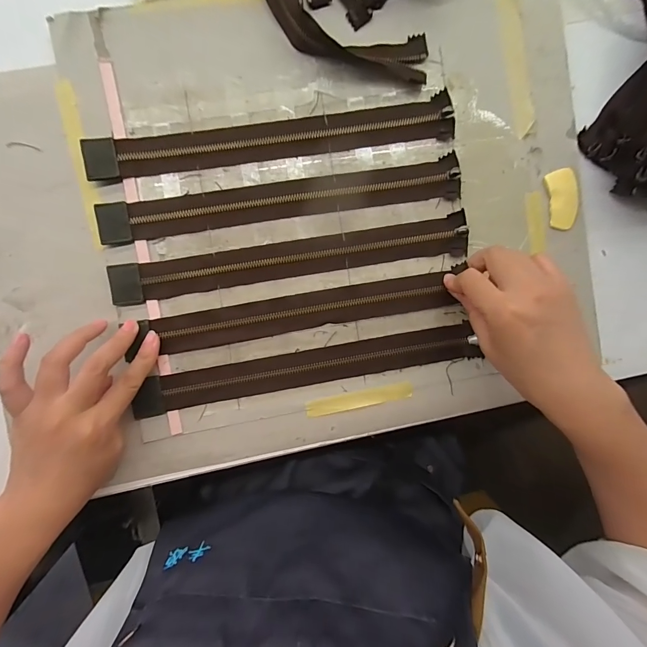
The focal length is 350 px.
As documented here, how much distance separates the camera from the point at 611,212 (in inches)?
12.85

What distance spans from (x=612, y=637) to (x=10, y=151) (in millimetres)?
552

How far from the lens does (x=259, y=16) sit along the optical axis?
0.965 feet

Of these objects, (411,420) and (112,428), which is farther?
(411,420)

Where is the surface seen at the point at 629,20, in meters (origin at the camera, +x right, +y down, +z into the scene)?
(0.272, -0.269, 0.309)

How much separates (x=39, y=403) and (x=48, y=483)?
60 mm

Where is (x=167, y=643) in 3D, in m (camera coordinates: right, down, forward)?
(-0.095, 0.194, 0.211)

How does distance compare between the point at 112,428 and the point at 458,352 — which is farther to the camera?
the point at 458,352

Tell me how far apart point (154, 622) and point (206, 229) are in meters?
0.291

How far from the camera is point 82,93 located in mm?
290

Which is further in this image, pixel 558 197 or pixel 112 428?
pixel 558 197

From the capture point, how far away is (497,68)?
0.314 meters

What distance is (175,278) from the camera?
1.020 feet

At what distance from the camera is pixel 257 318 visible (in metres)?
0.318

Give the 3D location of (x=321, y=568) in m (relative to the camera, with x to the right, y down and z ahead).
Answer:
(-0.002, 0.174, 0.247)

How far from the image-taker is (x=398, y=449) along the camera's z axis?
1.391ft

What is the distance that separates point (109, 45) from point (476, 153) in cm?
32.6

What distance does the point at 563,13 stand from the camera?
31.0 centimetres

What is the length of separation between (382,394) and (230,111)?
0.286 metres

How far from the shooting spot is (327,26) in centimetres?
30.1

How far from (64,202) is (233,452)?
0.262 meters
